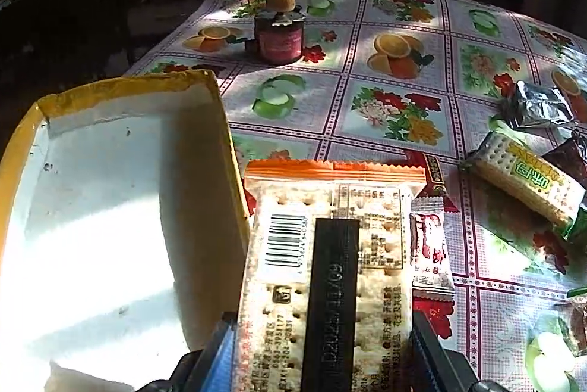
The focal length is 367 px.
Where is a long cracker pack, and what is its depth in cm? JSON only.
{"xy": [325, 329], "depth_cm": 10.6}
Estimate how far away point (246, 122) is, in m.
0.326
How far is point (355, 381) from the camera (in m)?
0.098
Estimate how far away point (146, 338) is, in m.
0.192
